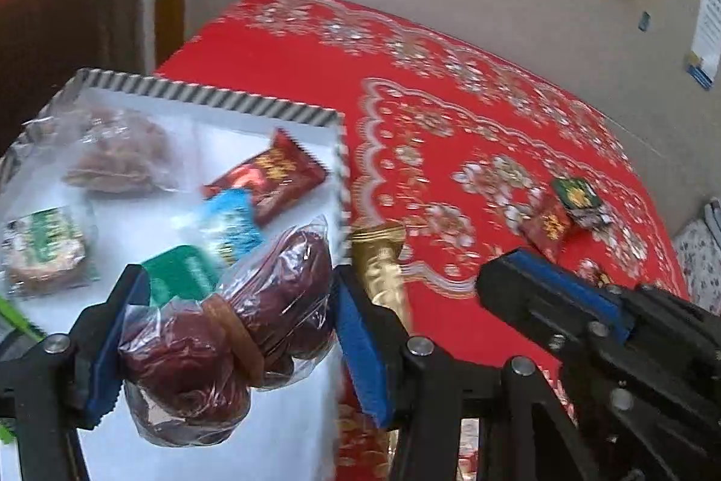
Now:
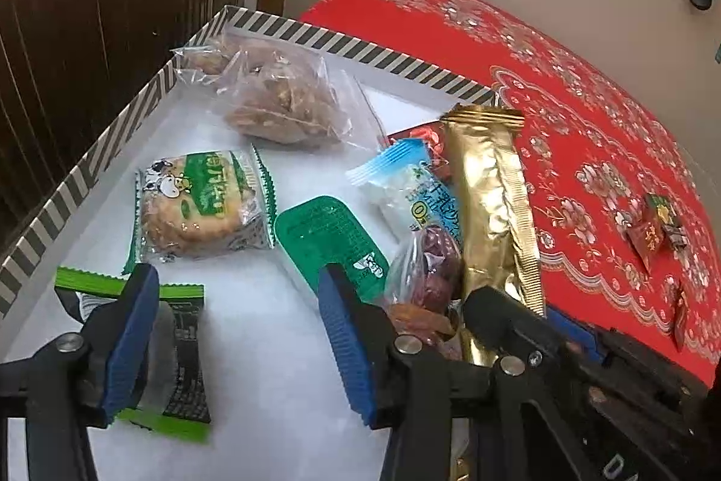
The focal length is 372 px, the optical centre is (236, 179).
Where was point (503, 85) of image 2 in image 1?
[375, 97]
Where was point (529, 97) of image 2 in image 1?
[405, 104]
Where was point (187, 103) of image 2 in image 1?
[45, 166]
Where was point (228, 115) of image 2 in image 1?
[64, 176]
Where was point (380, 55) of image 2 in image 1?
[216, 96]
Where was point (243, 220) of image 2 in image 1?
[69, 264]
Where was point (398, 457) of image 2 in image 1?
on the gripper
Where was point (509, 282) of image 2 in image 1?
hidden
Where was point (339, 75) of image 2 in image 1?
[177, 122]
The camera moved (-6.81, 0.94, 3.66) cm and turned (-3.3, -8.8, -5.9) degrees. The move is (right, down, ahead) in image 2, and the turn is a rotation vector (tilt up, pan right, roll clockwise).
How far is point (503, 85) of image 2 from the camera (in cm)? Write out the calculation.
In image 1: (375, 97)
Lens distortion: too large to triangulate
Depth by eye ~ 31.6 cm
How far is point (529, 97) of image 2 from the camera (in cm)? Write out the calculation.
In image 1: (405, 104)
Lens distortion: too large to triangulate
Depth by eye ~ 31.0 cm
